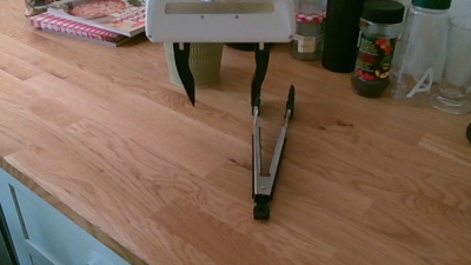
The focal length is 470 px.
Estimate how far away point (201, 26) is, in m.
0.61
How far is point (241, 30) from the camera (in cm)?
61.0
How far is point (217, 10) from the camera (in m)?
0.60
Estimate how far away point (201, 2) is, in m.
0.60
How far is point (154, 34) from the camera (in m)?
0.62
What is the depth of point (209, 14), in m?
0.60
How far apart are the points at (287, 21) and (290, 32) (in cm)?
1.4
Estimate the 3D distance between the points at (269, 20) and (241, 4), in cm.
4.1
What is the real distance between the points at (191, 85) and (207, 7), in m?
0.11
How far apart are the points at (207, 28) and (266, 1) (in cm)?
8.4
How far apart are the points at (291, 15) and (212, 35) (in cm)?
10.5
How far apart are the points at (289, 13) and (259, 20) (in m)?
0.04
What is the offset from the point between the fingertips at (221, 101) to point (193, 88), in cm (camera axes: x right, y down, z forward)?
-4.0, -1.8, -1.5
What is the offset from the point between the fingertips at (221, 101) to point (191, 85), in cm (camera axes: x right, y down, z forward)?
-4.3, -2.2, -2.0
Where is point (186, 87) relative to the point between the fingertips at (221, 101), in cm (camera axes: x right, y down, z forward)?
-5.0, -1.9, -1.8
